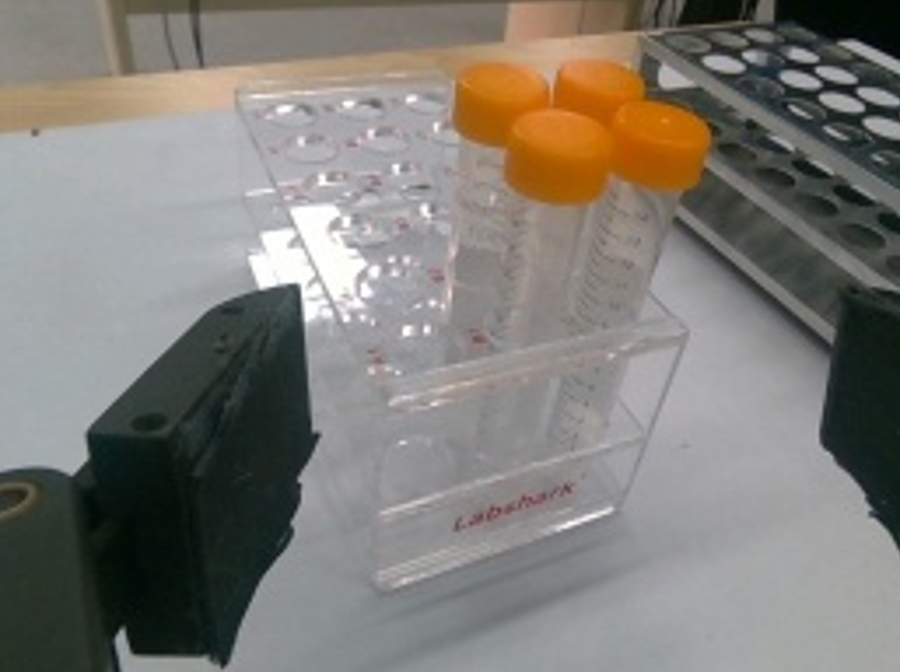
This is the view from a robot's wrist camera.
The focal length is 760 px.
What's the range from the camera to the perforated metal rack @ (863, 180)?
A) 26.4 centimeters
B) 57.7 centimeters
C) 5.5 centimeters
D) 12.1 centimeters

A)

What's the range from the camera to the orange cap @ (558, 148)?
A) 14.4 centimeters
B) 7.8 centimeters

A)

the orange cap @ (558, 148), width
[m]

0.020 meters

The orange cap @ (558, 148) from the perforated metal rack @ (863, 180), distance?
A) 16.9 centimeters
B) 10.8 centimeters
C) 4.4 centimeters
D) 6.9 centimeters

A)

